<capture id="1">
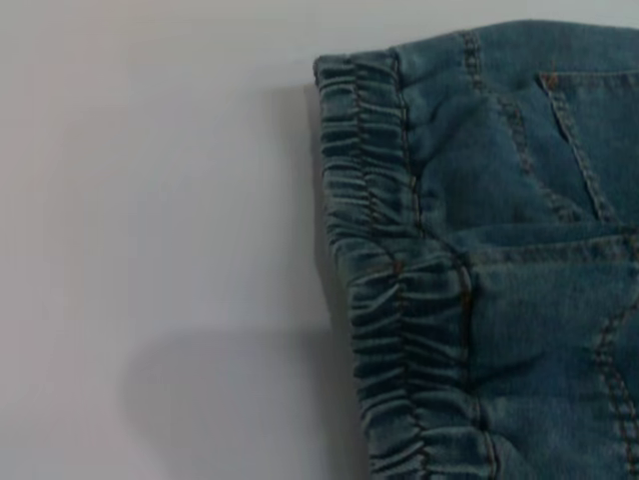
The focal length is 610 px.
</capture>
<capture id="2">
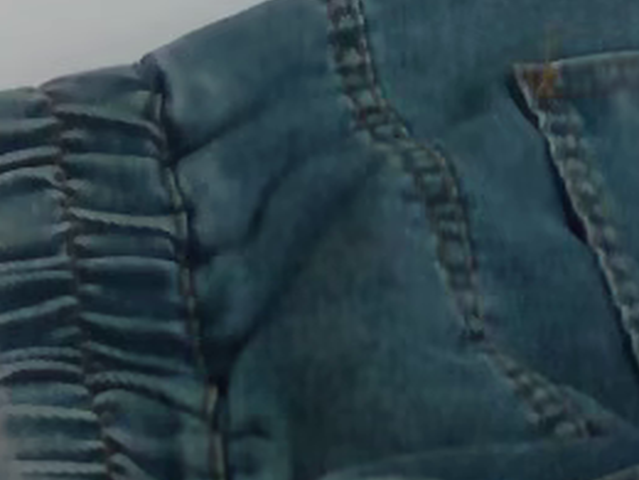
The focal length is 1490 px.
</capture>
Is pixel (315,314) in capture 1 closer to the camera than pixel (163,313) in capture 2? Yes
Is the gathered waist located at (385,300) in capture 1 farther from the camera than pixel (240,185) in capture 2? No
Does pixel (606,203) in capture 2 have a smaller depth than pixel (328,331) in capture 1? No
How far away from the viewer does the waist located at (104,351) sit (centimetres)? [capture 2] 27.8 cm
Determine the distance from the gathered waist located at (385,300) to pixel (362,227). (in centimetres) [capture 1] 3.6 cm
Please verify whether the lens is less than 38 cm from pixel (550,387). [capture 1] Yes
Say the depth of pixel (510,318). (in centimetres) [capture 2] 29.7 cm
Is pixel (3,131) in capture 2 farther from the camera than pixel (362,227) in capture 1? Yes
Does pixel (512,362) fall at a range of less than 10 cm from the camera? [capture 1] No
